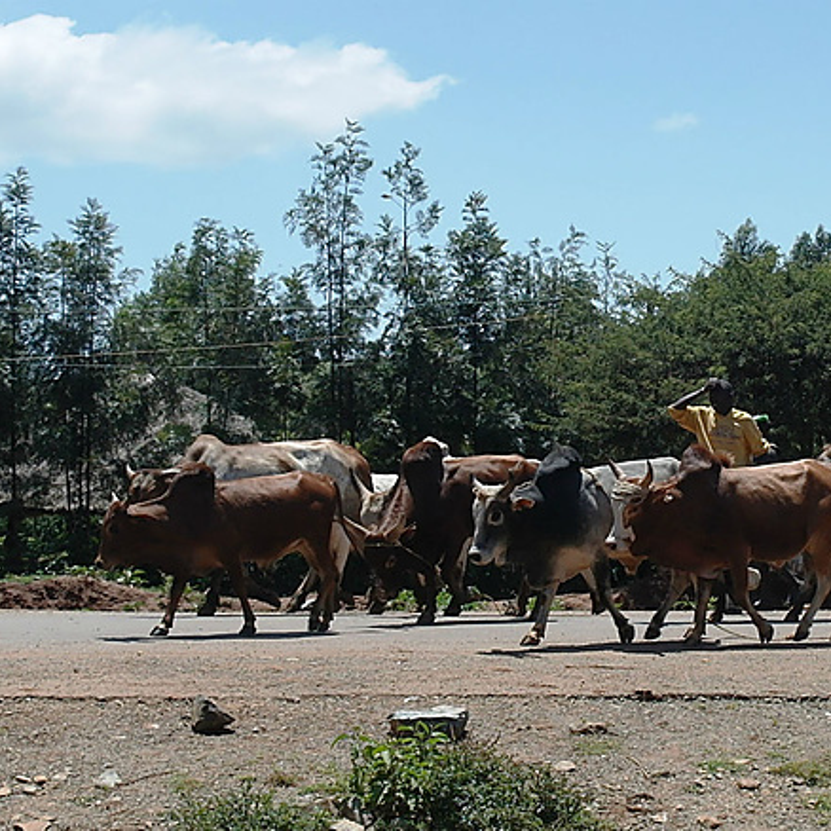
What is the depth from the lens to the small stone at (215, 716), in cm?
899.2
